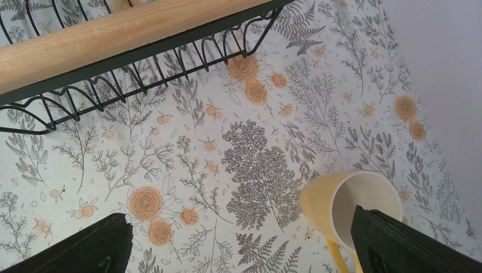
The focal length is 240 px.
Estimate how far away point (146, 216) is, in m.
0.30
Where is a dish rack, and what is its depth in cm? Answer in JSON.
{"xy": [44, 100], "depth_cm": 27.0}
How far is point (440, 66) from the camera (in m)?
0.35
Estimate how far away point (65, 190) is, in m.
0.28
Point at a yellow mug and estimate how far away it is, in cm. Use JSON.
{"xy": [345, 193], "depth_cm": 30.4}
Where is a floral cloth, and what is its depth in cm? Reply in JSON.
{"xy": [196, 157], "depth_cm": 31.6}
